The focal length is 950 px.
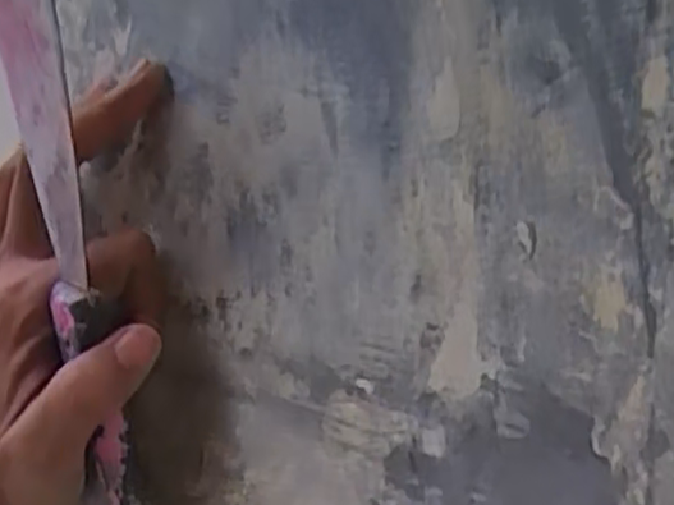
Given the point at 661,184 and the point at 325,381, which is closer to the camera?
the point at 661,184

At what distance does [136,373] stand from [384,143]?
10.0 cm

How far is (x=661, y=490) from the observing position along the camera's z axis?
215 mm

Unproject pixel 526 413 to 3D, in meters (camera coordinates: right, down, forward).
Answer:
(0.047, 0.040, 0.236)

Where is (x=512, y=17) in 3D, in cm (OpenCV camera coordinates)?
(4.3, -5.8, 23.6)

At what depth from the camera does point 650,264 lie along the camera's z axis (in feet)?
0.706

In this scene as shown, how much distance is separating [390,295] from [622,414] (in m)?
0.069

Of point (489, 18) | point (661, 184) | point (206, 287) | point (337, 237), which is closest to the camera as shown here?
point (661, 184)

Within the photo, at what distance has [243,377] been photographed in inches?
11.60

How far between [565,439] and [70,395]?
140 mm

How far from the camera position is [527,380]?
0.770 feet

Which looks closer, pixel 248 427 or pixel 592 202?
pixel 592 202

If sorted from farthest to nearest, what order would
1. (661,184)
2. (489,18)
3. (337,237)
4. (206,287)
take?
(206,287) → (337,237) → (489,18) → (661,184)

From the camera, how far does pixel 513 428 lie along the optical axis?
0.785 ft

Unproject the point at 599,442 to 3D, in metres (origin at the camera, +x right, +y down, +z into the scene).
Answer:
(0.061, 0.044, 0.224)

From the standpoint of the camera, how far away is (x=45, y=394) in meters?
0.283

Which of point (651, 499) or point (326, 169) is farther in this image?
point (326, 169)

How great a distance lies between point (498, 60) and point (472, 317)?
66 mm

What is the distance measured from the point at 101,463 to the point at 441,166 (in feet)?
0.474

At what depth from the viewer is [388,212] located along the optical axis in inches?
10.20

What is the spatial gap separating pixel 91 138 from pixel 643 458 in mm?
216

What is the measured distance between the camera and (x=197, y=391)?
31.4 centimetres

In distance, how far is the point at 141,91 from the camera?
1.054ft
